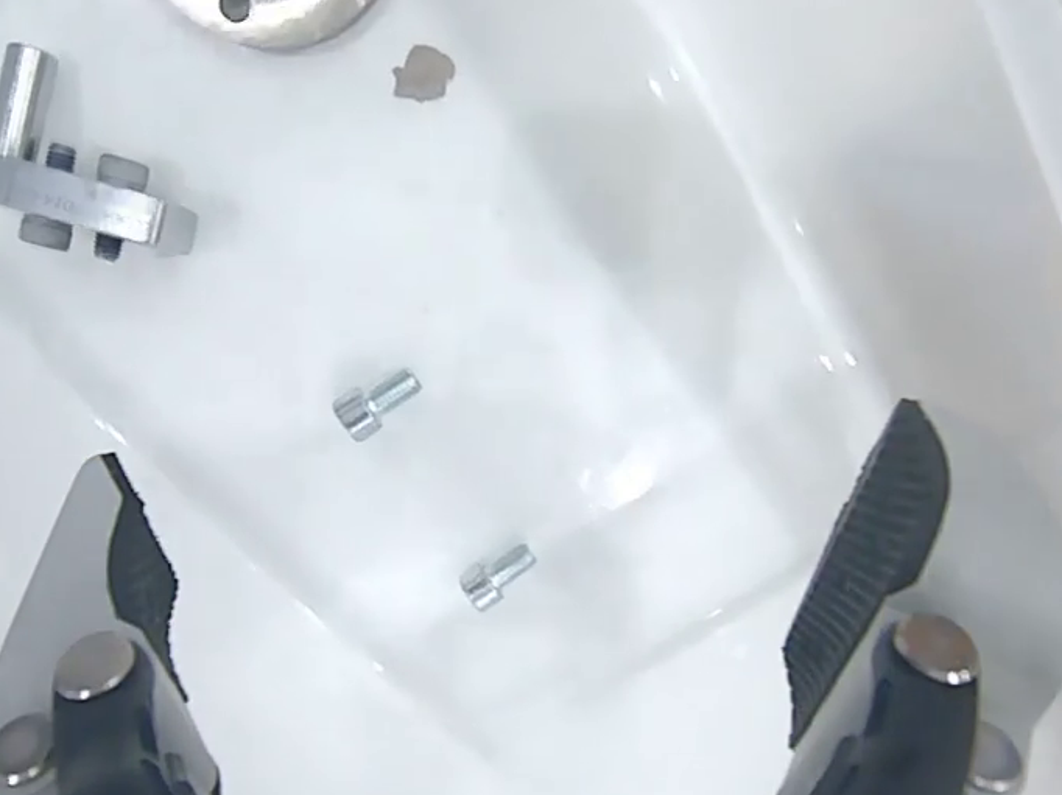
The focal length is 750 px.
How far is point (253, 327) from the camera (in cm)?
19.5
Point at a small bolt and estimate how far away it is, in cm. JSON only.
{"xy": [357, 411], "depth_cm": 20.6}
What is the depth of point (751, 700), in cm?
26.3
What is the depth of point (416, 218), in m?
0.186
